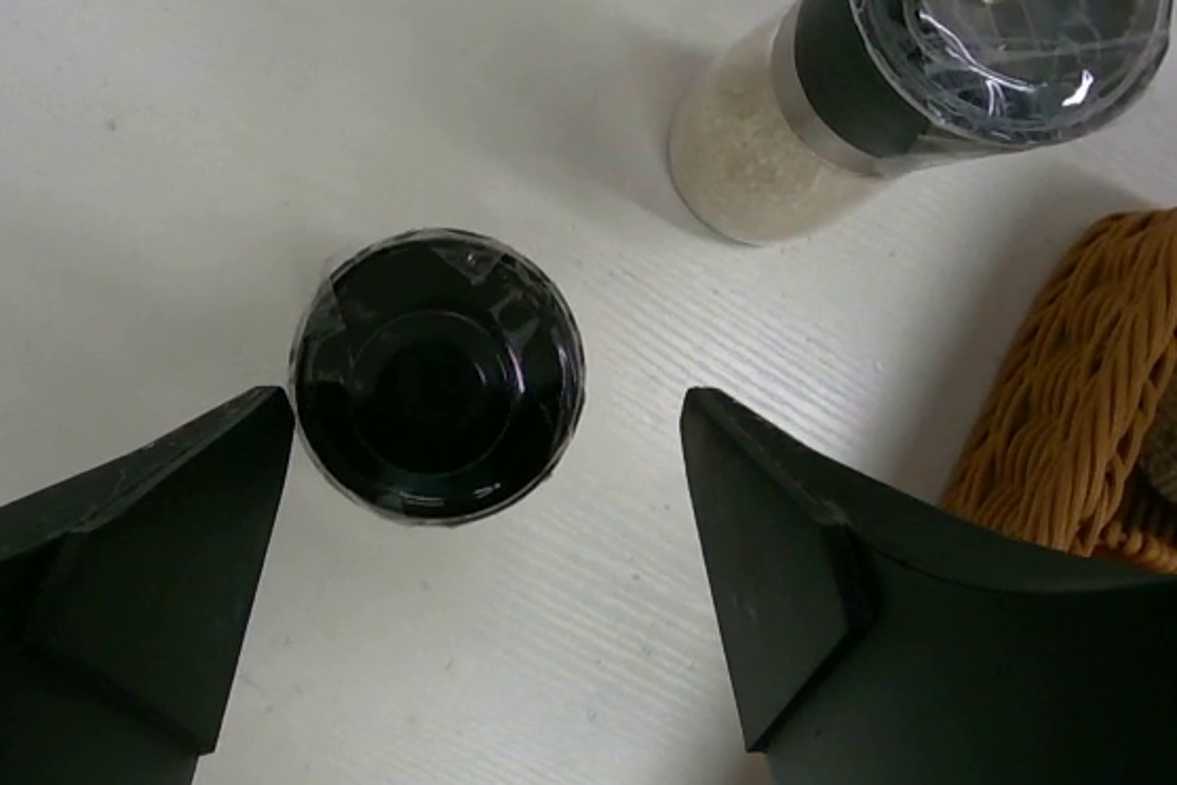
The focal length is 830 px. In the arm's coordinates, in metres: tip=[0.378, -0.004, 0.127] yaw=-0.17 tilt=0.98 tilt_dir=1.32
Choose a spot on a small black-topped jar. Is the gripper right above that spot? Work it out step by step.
Small black-topped jar: at (437, 368)
Spot straight below the gripper: (483, 407)
Gap right in the picture ≈ -0.008 m
Gap up in the picture ≈ 0.006 m
Picture right, in the arm's axes = (cos(yaw), sin(yaw)) = (cos(-0.17), sin(-0.17)) = (0.986, -0.169)
Picture up, in the arm's axes = (-sin(yaw), cos(yaw)) = (0.169, 0.986)
Move = gap right × picture right + gap up × picture up = -0.008 × (0.986, -0.169) + 0.006 × (0.169, 0.986) = (-0.007, 0.007) m
Goal = tip + move = (0.378, -0.004) + (-0.007, 0.007) = (0.371, 0.003) m
Length of the move = √((-0.007)² + 0.007²) = 0.010 m
Lined up (within 0.02 m)? 0.010 < 0.02, so yes
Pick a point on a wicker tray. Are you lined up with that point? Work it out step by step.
Wicker tray: at (1043, 477)
Spot straight below the gripper: (483, 407)
Gap right in the picture ≈ 0.158 m
Gap up in the picture ≈ -0.023 m
Picture right, in the arm's axes = (cos(yaw), sin(yaw)) = (cos(-0.17), sin(-0.17)) = (0.986, -0.169)
Picture up, in the arm's axes = (-sin(yaw), cos(yaw)) = (0.169, 0.986)
Move = gap right × picture right + gap up × picture up = 0.158 × (0.986, -0.169) + (-0.023) × (0.169, 0.986) = (0.152, -0.049) m
Goal = tip + move = (0.378, -0.004) + (0.152, -0.049) = (0.530, -0.053) m
Length of the move = √(0.152² + (-0.049)²) = 0.160 m
Lined up (within 0.02 m)? 0.160 ≥ 0.02, so no
